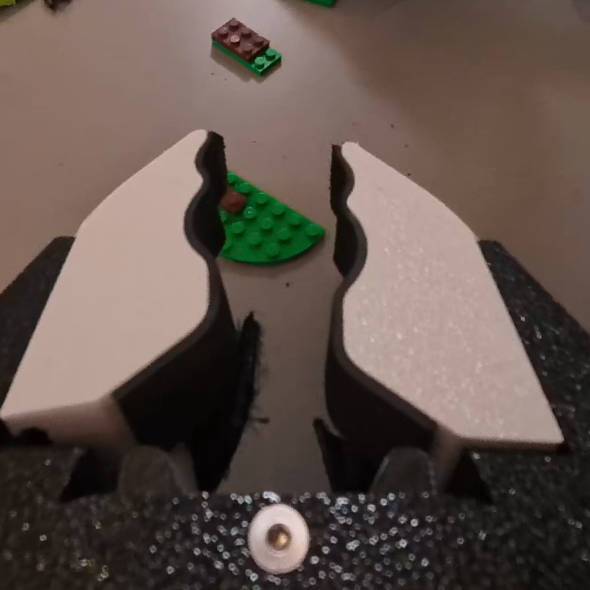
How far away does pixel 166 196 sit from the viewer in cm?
10.0

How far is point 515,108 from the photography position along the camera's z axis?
233 millimetres

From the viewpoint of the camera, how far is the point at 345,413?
0.261ft

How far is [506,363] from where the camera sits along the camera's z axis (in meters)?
0.076

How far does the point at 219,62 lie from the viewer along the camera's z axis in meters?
0.225

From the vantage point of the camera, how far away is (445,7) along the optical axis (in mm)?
254

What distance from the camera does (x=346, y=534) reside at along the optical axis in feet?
0.185

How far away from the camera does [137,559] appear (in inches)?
2.11

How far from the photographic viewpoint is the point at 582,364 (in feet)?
0.253
